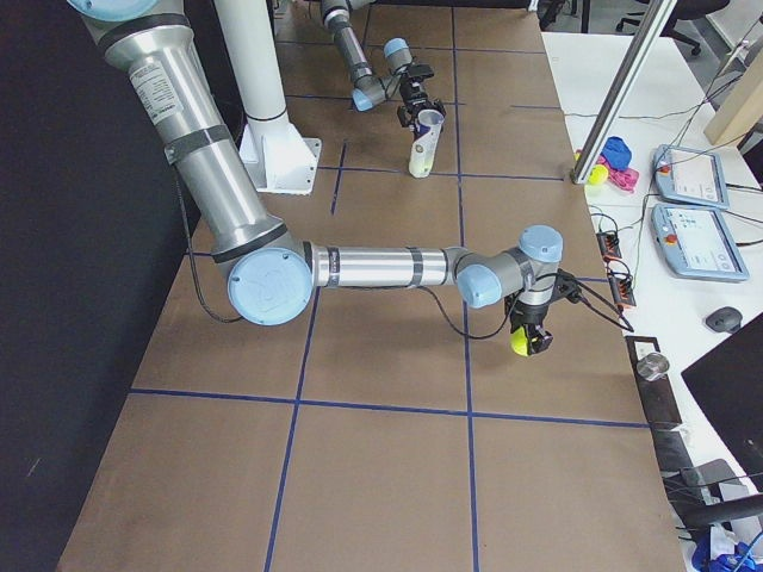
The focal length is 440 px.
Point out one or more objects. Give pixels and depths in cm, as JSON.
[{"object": "aluminium frame post", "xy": [649, 30], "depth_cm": 103.6}, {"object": "black orange connector strip", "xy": [621, 286], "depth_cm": 128.7}, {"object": "black monitor", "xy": [726, 383], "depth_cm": 88.5}, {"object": "small metal cup", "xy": [652, 366], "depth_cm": 108.7}, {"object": "black computer mouse", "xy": [723, 318], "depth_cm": 124.0}, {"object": "pink cloth", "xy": [627, 179], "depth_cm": 158.1}]
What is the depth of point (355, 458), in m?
0.954
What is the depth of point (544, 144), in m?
1.561
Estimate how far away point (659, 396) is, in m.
1.070
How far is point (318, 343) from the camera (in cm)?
111.0
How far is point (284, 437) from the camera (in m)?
0.977
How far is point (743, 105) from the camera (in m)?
1.584
